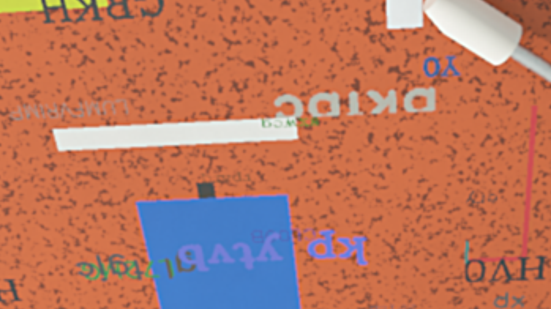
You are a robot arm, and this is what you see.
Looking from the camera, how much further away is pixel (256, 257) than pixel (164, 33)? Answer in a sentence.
That's about 40 millimeters.
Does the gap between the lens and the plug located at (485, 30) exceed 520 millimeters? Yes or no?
No.
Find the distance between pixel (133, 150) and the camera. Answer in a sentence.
I'd say 250 millimeters.
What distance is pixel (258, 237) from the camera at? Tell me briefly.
Looks like 264 millimeters.
